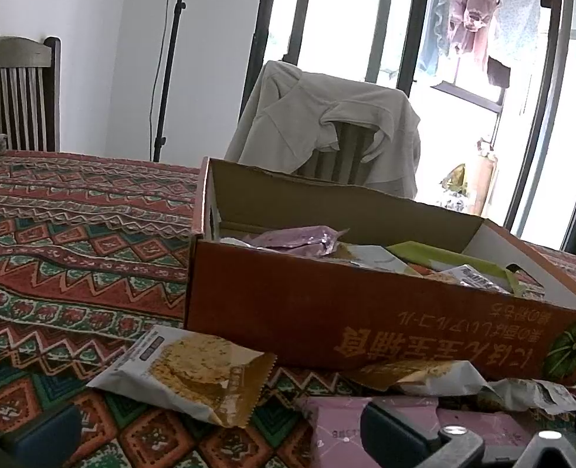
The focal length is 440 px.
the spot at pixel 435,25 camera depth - 8 feet
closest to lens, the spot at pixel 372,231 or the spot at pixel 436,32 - the spot at pixel 372,231
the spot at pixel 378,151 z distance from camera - 4 feet
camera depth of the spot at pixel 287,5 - 6 feet
